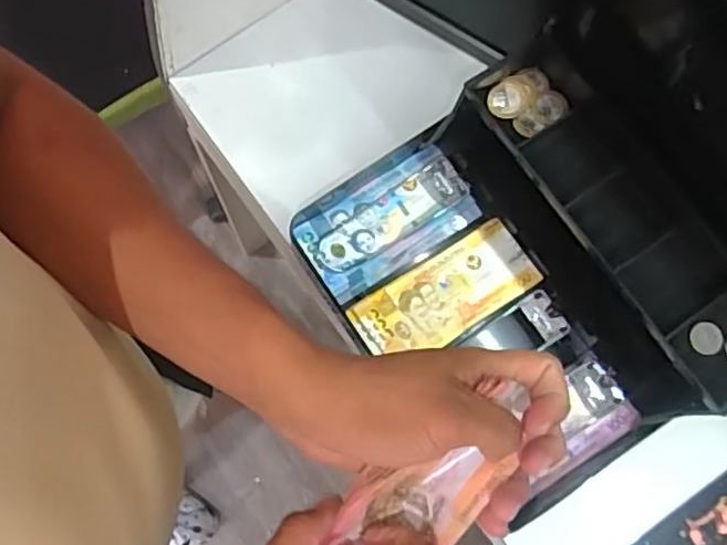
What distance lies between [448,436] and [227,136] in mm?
401

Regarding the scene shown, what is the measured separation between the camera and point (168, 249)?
0.336m

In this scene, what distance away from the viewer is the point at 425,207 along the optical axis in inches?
23.48

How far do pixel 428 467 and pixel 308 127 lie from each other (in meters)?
0.375

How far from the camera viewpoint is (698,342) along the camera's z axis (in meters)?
0.505

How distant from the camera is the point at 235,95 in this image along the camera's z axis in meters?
0.620

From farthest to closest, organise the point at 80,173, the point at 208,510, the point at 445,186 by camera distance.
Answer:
the point at 208,510 → the point at 445,186 → the point at 80,173

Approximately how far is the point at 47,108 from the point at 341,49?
1.192ft

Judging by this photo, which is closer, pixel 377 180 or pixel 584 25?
pixel 584 25

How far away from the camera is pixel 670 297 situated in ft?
1.677

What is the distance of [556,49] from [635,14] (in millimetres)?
73

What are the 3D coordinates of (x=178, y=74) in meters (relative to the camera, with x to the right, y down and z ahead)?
(-0.176, -0.189, 0.618)

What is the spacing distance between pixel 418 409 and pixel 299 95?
404mm

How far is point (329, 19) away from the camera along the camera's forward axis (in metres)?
0.636

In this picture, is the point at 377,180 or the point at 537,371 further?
the point at 377,180

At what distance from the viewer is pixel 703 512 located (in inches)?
22.27

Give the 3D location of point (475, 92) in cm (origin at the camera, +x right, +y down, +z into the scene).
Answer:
(8.5, -14.0, 52.3)

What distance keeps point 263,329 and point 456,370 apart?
98 mm

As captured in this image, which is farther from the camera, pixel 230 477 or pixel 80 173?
pixel 230 477

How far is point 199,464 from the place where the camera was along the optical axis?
1305 millimetres

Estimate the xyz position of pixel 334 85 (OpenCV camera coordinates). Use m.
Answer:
(-0.029, -0.180, 0.638)

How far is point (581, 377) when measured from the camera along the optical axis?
1.851ft

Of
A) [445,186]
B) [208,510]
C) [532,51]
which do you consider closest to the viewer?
[532,51]
